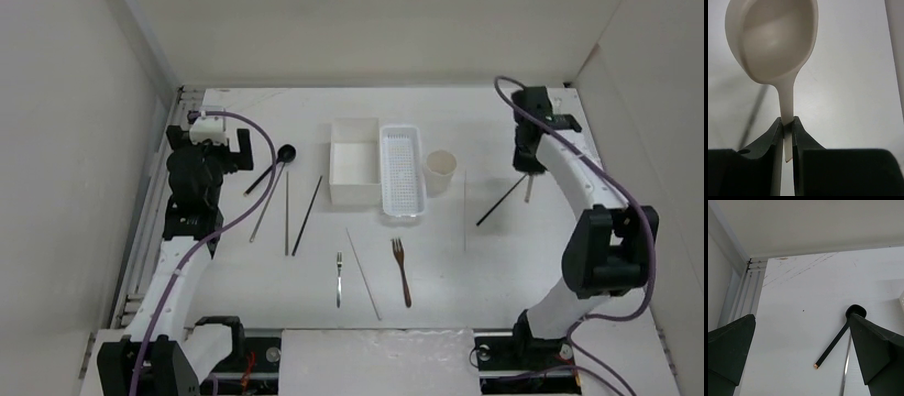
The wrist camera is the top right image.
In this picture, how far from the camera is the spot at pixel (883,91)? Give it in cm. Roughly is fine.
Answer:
The depth is 35 cm.
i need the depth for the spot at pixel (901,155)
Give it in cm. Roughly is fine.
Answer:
Roughly 44 cm.
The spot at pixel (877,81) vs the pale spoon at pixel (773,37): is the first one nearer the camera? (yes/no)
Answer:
no
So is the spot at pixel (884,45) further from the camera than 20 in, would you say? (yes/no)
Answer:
no
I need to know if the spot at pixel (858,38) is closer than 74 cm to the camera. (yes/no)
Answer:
yes
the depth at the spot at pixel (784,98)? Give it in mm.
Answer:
About 118 mm from the camera.
